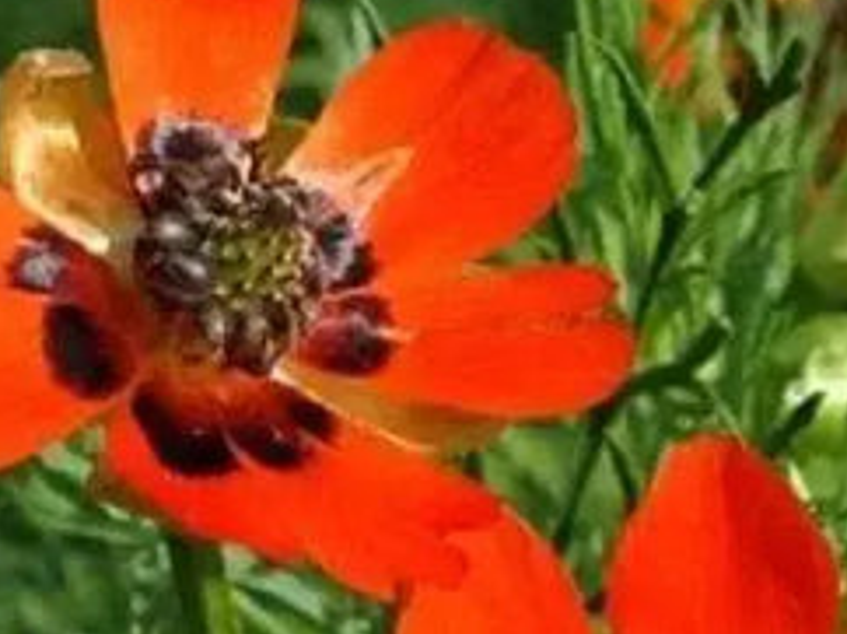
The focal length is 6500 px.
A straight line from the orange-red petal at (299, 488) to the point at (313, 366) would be 1.2 cm long.
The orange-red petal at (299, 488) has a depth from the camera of 21.5 cm.
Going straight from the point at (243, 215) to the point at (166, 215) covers 0.3 cm.
